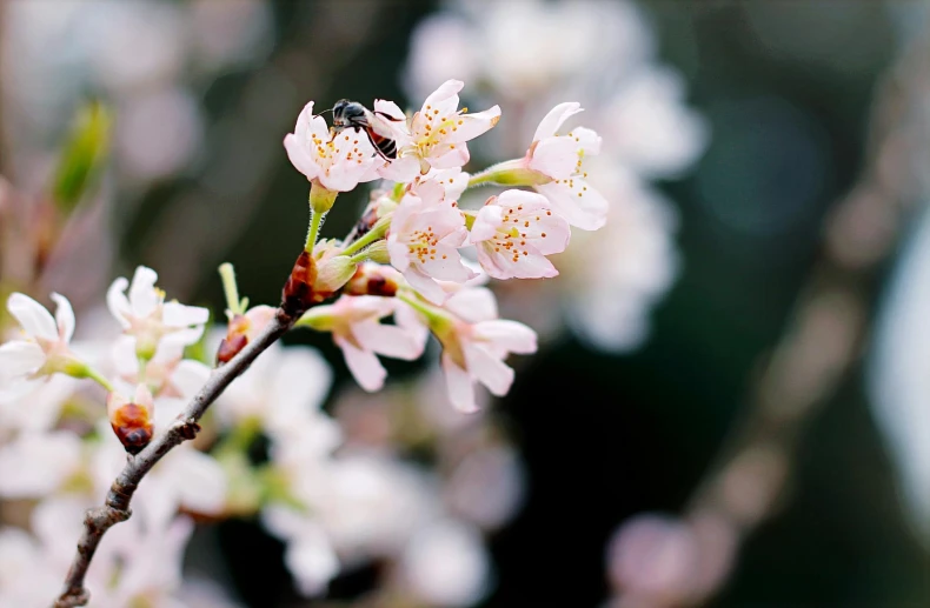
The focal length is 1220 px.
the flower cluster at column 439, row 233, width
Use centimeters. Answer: 5.7 cm
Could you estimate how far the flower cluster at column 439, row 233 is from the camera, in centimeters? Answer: 20.1 cm
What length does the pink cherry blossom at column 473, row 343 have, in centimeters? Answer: 2.7 cm
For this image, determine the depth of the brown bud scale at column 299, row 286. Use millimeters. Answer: 201 mm
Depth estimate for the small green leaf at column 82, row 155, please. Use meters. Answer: 0.332 m
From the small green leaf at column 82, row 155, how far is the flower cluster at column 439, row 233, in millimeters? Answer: 168 mm
